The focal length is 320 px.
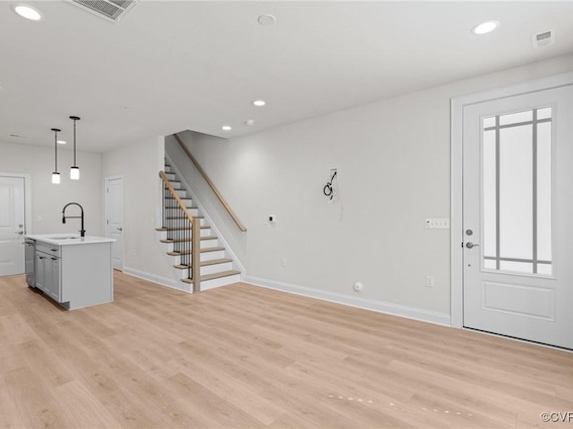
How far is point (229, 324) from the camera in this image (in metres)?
3.64

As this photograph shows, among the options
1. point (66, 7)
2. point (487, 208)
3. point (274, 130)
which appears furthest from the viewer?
point (274, 130)

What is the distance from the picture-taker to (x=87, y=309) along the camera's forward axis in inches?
163

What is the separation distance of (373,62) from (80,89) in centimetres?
317

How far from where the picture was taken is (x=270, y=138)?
5.33m

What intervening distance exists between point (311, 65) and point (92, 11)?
1805 millimetres

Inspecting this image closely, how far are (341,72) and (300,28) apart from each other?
0.89 meters

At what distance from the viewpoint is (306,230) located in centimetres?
486

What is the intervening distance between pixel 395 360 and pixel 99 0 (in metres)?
3.51

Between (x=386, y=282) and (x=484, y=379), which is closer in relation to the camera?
(x=484, y=379)

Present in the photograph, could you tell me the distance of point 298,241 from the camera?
496 centimetres

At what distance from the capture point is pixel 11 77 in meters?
3.18

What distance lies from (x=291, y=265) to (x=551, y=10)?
400 centimetres

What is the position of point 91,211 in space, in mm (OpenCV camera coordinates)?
(-4507, -59, 7277)

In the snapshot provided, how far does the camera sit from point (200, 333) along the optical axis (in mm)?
3362

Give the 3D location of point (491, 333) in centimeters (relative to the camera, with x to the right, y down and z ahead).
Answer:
(210, 122, 331)

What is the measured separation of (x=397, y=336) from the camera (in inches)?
129

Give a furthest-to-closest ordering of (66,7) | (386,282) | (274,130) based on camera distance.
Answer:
(274,130) > (386,282) > (66,7)

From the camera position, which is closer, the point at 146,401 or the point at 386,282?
the point at 146,401

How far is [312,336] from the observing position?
330cm

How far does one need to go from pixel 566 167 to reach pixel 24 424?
4564mm

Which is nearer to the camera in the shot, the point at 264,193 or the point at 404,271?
the point at 404,271

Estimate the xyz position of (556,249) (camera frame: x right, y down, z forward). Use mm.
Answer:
(2467, 318, 2969)
